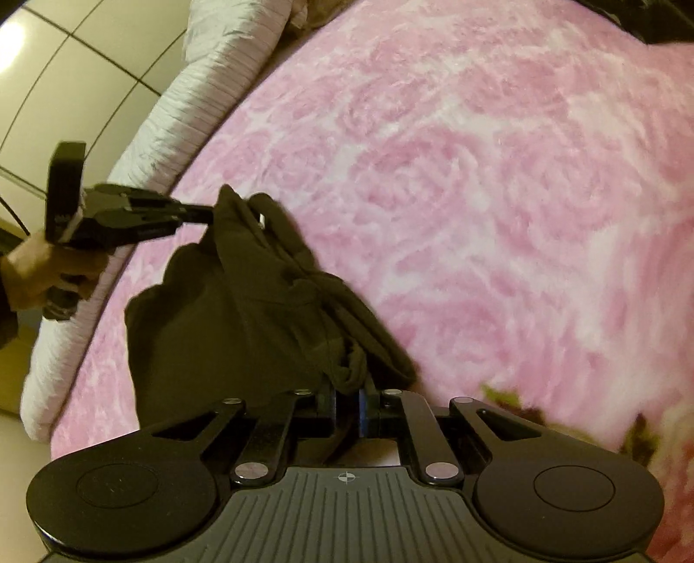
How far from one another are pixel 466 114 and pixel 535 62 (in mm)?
99

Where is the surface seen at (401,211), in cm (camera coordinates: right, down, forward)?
(4.8, -6.7, 22.7)

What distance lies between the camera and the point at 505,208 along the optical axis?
0.180m

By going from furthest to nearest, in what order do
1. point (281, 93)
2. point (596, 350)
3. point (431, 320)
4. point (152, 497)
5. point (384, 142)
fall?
point (281, 93) → point (384, 142) → point (431, 320) → point (596, 350) → point (152, 497)

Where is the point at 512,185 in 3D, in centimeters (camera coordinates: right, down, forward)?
(11.6, -7.8, 18.0)

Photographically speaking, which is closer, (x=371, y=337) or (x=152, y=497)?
(x=152, y=497)

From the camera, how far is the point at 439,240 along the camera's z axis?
0.202 m

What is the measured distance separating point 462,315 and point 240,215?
0.216 metres

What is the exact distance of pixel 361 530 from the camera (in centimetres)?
4.3

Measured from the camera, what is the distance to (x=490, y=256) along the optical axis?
17.8cm

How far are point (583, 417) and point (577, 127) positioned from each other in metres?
0.193

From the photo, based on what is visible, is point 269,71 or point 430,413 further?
point 269,71

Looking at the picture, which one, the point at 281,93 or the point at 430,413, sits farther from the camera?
the point at 281,93

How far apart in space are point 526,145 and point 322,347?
7.71 inches

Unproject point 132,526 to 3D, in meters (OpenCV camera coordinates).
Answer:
(-0.035, 0.038, 0.037)

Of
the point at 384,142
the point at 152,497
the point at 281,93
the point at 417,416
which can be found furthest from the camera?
the point at 281,93

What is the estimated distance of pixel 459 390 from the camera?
0.166m

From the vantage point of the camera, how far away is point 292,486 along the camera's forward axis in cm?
5.4

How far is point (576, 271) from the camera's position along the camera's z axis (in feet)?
0.469

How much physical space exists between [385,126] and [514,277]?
18.9 centimetres

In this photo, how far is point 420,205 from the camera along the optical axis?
21.9cm

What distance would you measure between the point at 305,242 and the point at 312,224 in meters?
0.019

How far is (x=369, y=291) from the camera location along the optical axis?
8.77 inches
